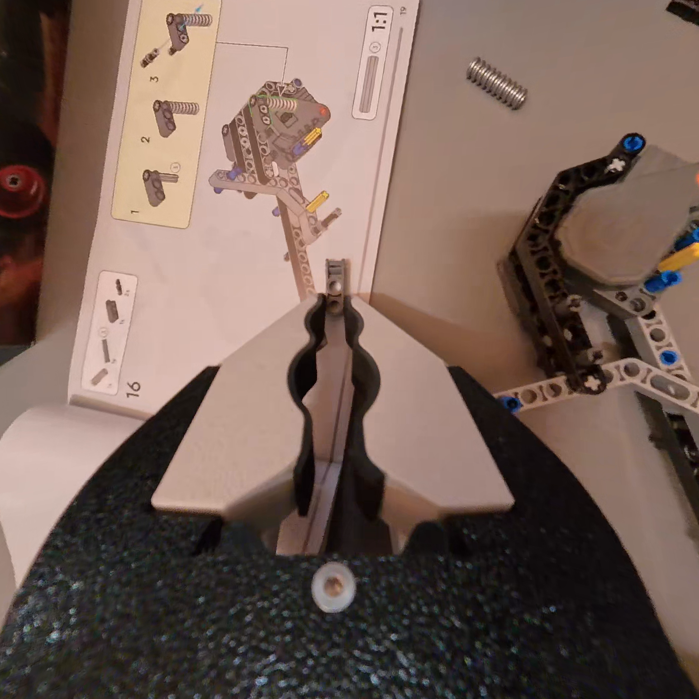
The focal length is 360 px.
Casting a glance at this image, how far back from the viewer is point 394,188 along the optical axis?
0.500ft

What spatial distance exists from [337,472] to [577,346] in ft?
0.32

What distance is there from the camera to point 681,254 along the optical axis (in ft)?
0.37

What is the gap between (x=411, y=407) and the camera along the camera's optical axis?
0.09 metres

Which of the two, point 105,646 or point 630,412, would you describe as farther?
point 630,412

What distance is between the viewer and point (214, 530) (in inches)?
2.43

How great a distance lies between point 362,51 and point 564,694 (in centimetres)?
19.6

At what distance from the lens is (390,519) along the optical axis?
0.07 meters

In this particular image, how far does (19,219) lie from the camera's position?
0.15 m

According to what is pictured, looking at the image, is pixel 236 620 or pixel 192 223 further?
pixel 192 223

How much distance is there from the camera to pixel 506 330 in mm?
151

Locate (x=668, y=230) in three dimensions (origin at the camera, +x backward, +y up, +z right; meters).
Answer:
(-0.115, 0.037, 0.098)

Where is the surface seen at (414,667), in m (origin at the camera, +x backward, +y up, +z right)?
(-0.045, -0.037, 0.007)

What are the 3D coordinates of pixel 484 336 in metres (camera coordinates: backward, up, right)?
(-0.152, 0.006, 0.055)

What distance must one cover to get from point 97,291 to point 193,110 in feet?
0.30

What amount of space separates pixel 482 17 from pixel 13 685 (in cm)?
22.5

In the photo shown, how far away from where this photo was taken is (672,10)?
0.14 meters

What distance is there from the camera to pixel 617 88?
14.4 cm

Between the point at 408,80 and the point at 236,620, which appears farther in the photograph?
the point at 408,80

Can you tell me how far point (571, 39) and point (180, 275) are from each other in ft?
0.61

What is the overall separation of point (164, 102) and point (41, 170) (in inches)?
2.47
